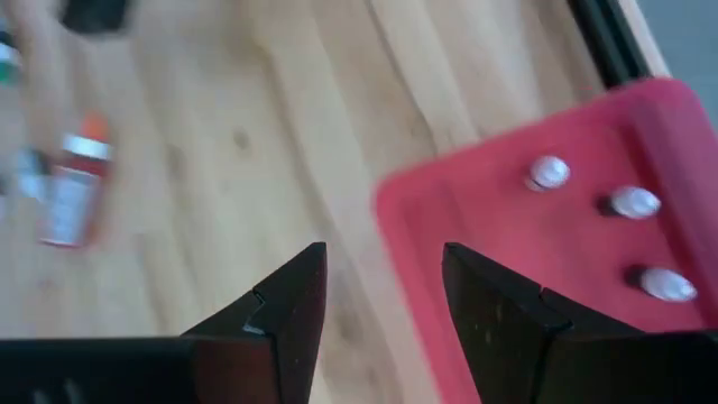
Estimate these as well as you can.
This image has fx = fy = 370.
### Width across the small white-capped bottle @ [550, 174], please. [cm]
2.4 centimeters

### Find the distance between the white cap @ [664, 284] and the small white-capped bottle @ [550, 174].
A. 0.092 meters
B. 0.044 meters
A

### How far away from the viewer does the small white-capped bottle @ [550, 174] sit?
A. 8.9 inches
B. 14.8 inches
A

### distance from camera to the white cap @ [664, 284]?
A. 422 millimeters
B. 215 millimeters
B

